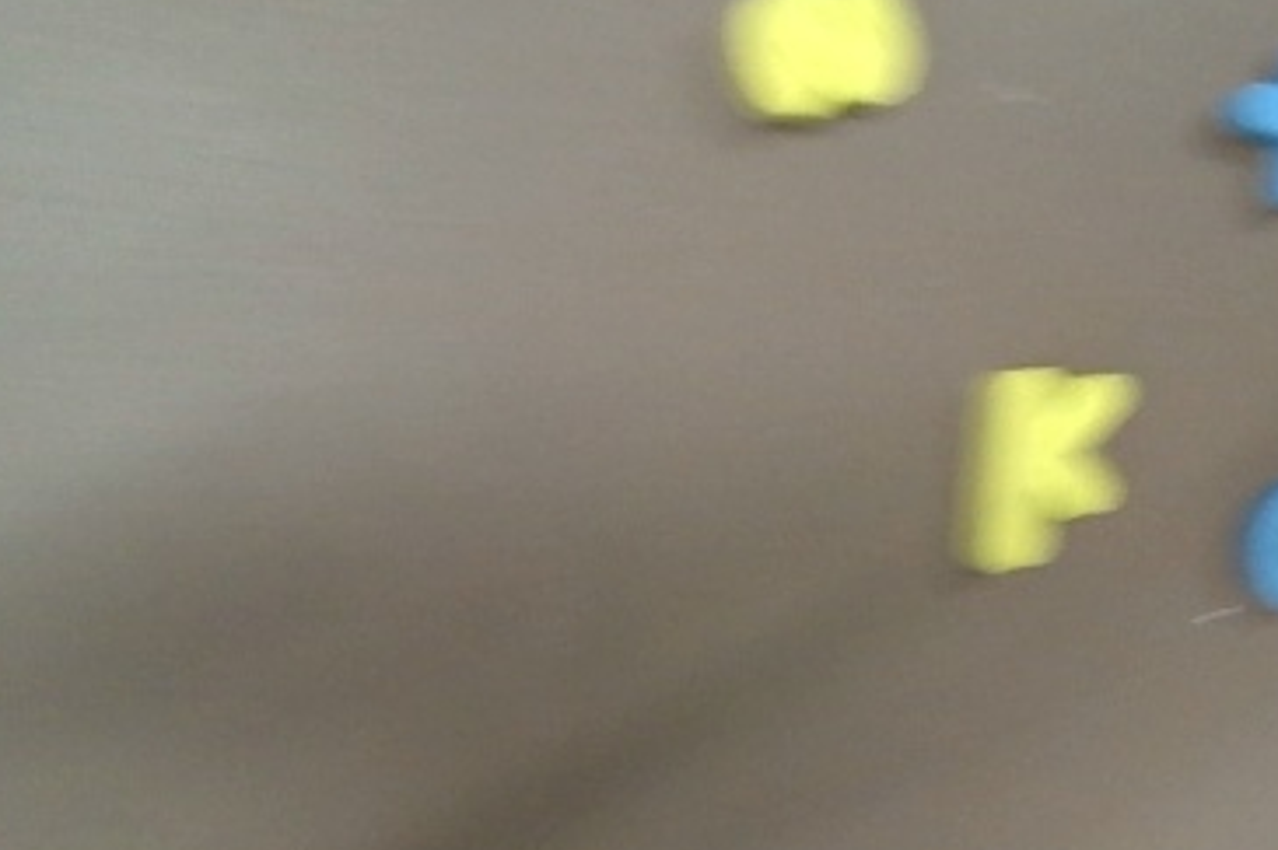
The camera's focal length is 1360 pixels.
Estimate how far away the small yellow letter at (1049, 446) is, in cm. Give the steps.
True size ≈ 3.3 cm
Opposite edges: (1036, 564), (1058, 373)
Size in pixels = sqrt((1058 - 1036)^2 + (564 - 373)^2) = 192 px
Distance = focal length * true size / size in pixels = 1360 * 3.3 / 192 = 23.4 cm
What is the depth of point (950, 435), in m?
0.23
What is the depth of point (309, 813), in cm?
19.4
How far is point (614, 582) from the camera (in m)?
0.21
